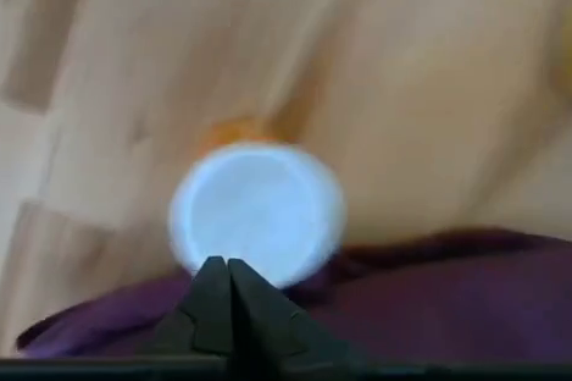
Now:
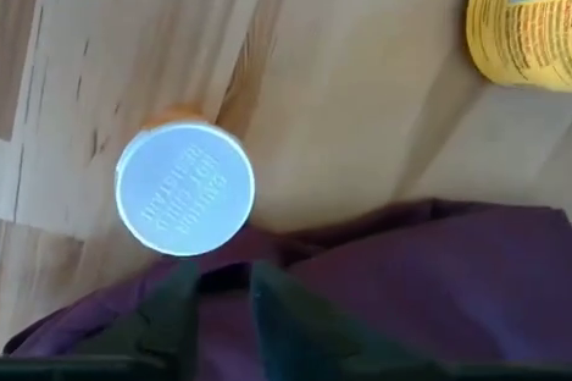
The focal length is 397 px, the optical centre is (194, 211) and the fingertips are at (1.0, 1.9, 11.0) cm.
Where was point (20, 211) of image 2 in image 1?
[49, 194]
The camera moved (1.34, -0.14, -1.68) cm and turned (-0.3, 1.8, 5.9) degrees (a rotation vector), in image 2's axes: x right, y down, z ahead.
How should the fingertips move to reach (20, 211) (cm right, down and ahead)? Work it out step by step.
Same point in image 1: (49, 194)
Lens distortion: small
Corrected for the turn = (49, 194) rotated by (0.3, -1.8, -5.9) degrees = (34, 208)
Disparity in x = 34 - 20 = 14 px
Pixels from centre = 34 - 194 = -160 px
Depth = (focal length * move right - pixels from centre * move ahead) / disparity = (397 * 1.34 - (-160) * (-1.68)) / 14 = (531.98 - 268.8) / 14 = 263.18 / 14 = 18.8 cm
Right of the camera = (x - centre x) * depth / focal length = (20 - 194) * 18.8 / 397 = -8.2 cm
Down from the camera = (y - centre y) * depth / focal length = (211 - 211) * 18.8 / 397 = 0.0 cm
Offset = (right, down, depth) - fingertips = (-8.2, 0.0, 18.8) - (1.0, 1.9, 11.0) = (-9.2, -1.9, 7.8) cm
Between the fingers? no
